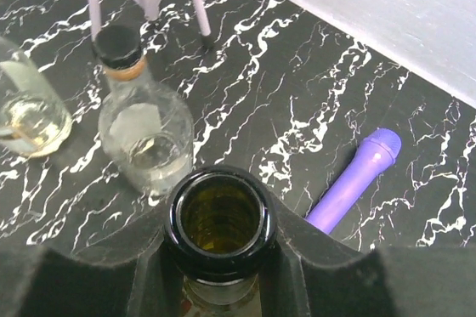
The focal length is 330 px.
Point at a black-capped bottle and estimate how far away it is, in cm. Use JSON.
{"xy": [220, 226], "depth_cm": 13.0}
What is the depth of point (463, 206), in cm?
45.2
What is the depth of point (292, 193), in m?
0.440
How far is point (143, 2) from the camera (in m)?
0.477
